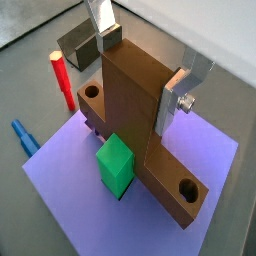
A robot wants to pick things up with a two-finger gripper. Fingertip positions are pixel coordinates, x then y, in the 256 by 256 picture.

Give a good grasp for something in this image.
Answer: [[50, 79], [72, 70]]

